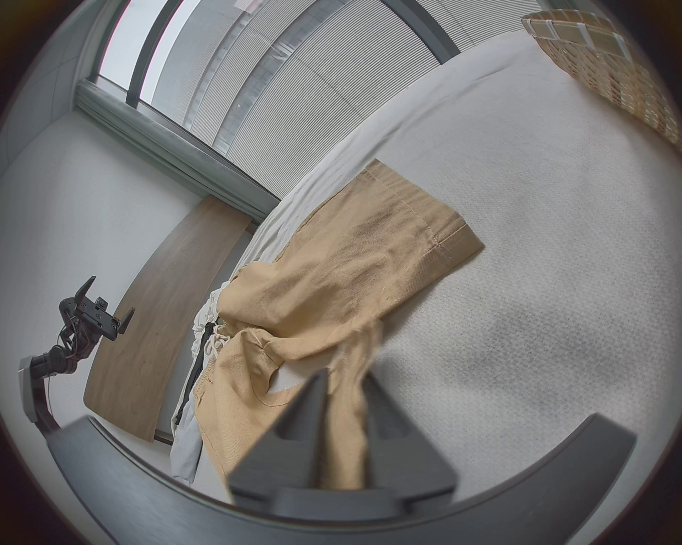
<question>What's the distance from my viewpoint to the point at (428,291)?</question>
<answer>3.7 in or so.</answer>
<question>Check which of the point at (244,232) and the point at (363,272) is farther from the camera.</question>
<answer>The point at (244,232) sits farther back.</answer>
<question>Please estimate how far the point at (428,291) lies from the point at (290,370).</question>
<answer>~4.9 in</answer>
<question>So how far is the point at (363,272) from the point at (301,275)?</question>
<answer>Around 2.3 in, point to point.</answer>
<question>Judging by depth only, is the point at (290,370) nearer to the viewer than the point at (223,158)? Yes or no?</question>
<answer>Yes</answer>
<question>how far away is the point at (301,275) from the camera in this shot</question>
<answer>It's about 6.3 in away.</answer>
